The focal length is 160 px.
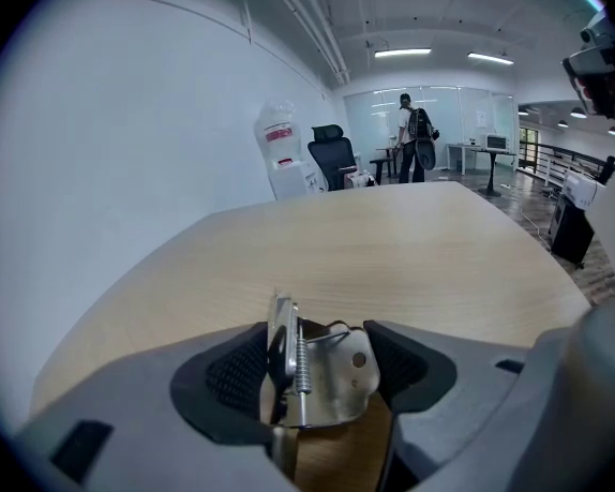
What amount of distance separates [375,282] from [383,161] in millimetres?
1596

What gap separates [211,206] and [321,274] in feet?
2.71

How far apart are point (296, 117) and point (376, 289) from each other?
54.57 inches

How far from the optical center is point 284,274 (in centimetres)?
20.3

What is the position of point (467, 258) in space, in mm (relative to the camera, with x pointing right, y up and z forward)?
(183, -15, 138)

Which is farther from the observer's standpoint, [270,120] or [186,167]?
[270,120]

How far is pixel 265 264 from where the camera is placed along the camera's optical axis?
0.775 ft

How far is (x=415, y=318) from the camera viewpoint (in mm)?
109

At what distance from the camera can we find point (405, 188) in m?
0.38

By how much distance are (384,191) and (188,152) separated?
0.88 meters

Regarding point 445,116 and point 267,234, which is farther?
point 445,116

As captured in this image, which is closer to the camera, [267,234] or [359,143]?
[267,234]

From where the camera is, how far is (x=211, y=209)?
0.78 metres

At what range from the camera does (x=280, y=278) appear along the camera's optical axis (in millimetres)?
200

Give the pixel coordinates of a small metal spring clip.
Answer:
(332, 379)

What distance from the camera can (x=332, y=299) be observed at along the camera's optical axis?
15.2 centimetres

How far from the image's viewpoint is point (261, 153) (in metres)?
1.14

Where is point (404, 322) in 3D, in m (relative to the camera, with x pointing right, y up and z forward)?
(0.077, -0.061, 0.110)
